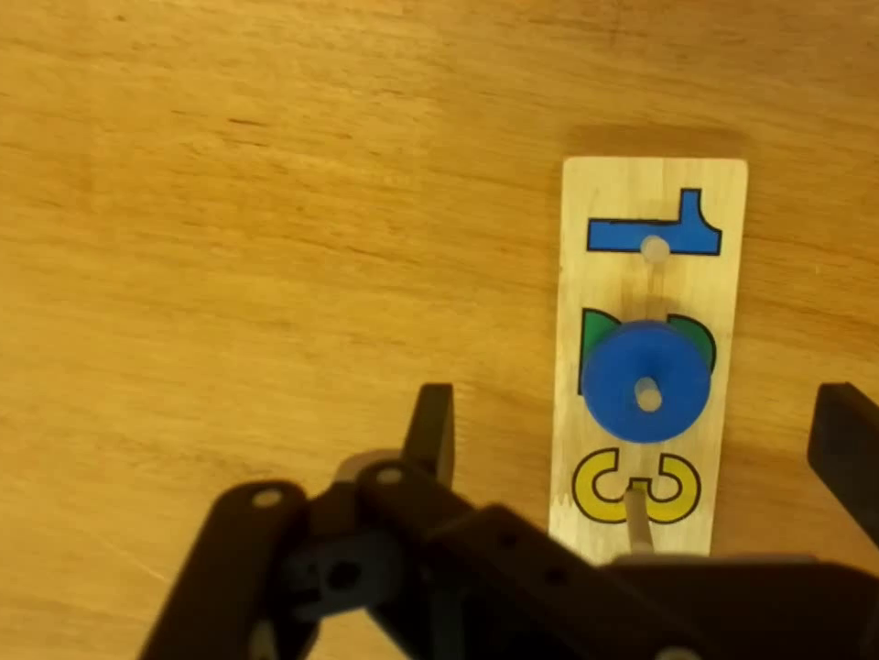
Q1. Whats the length of the wooden stand
Reply in plain English.
A1. It's 10.3 centimetres long.

Q2. Estimate the wooden stand's real width, not how big it looks in the image. Reply in plain English.
A2. About 5.4 centimetres.

